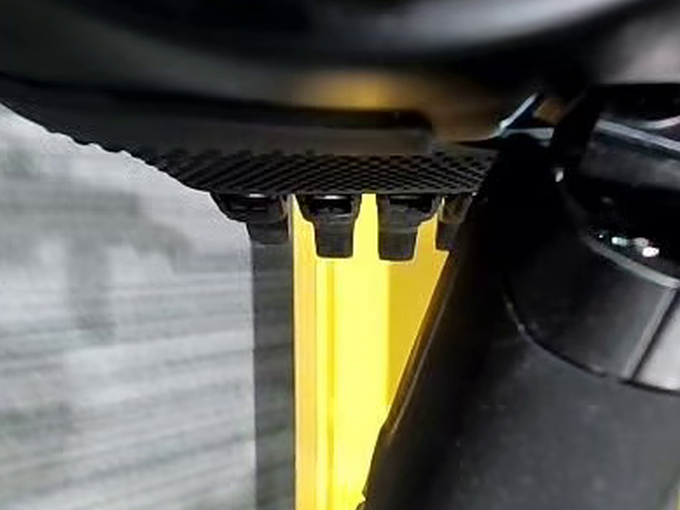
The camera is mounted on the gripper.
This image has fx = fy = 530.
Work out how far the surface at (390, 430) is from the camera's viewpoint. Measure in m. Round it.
Approx. 0.10 m
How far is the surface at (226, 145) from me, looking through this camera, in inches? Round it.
Approx. 3 in
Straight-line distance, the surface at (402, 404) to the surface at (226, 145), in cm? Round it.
Approx. 6 cm
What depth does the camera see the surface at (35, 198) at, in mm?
Approx. 582 mm
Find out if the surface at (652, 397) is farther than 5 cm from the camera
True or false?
True
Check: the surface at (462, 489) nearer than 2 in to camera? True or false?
False
